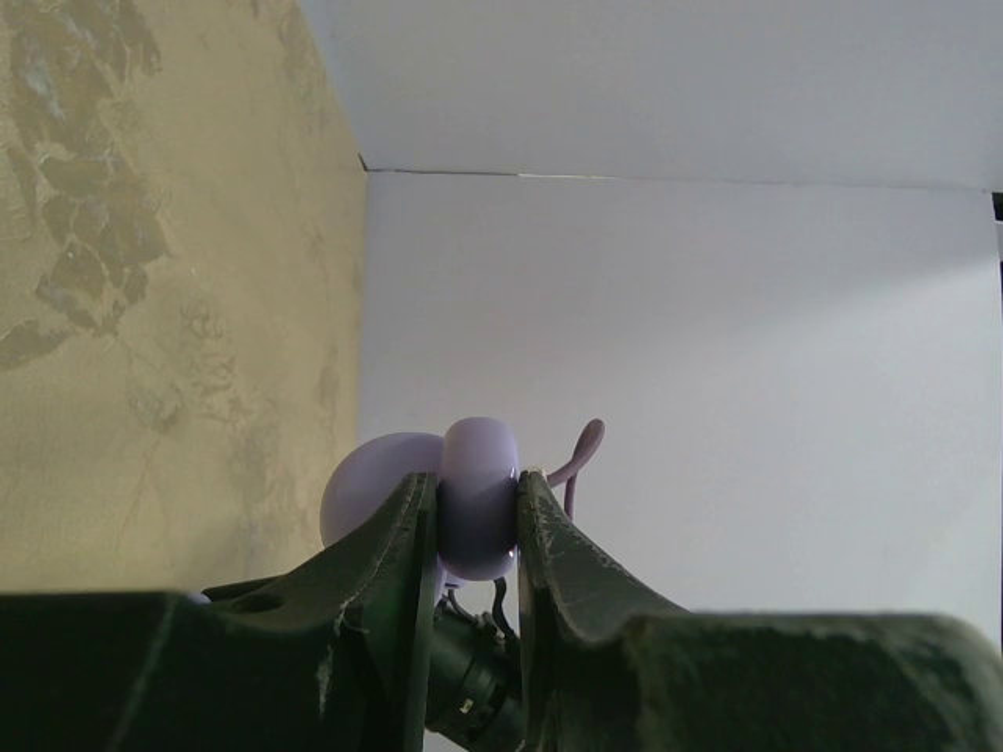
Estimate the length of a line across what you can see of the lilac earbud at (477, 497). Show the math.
True size ≈ 3.9 cm
Edges: (474, 580), (481, 417)
Apparent size = √((481 − 474)² + (580 − 417)²) = 163 px
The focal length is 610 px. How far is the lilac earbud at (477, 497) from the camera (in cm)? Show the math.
Distance from the camera = focal length × true size / apparent size = 610 × 3.9 / 163 = 14.6 cm
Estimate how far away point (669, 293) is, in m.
0.85
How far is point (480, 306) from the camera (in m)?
0.83
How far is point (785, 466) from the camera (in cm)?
83.6
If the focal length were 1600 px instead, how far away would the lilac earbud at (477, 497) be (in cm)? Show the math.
Distance from the camera = focal length × true size / apparent size = 1600 × 3.9 / 163 = 38.3 cm
